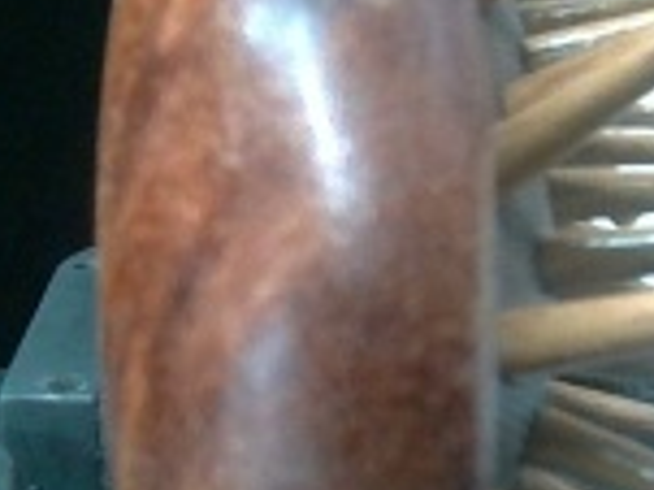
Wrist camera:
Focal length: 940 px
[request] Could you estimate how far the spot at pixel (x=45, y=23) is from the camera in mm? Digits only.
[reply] 1190
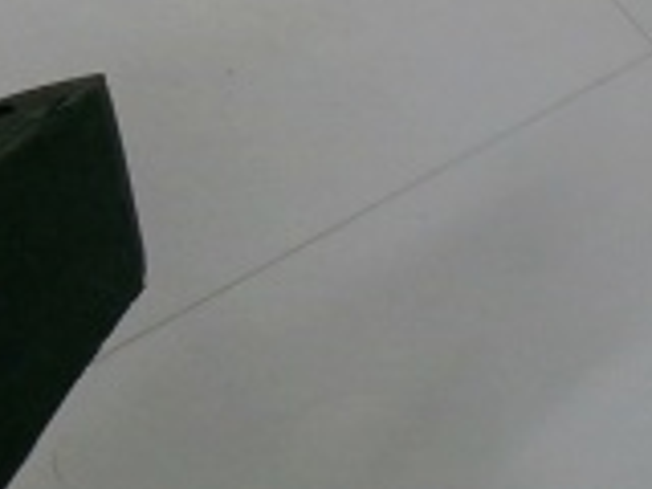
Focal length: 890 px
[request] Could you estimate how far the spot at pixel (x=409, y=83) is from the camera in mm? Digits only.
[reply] 203
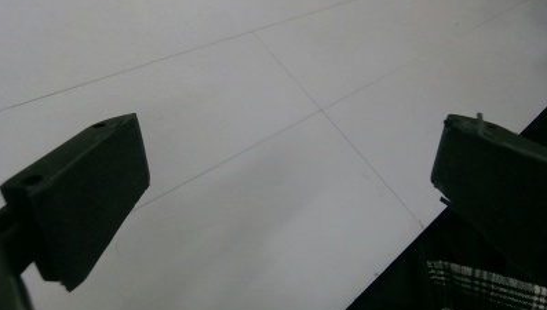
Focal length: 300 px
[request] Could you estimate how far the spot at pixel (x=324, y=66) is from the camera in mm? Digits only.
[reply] 252
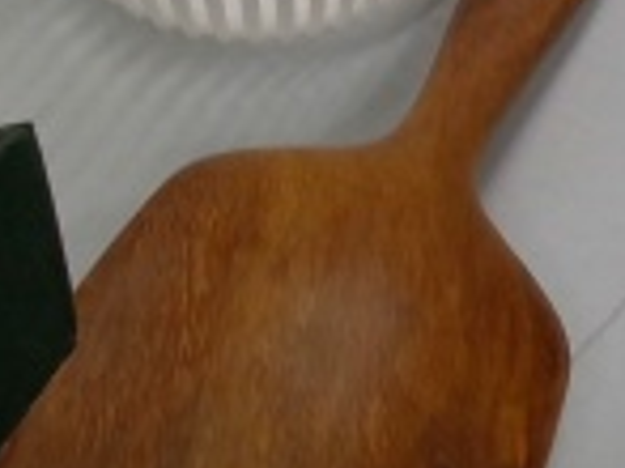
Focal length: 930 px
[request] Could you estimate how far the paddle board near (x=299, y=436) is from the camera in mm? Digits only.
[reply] 140
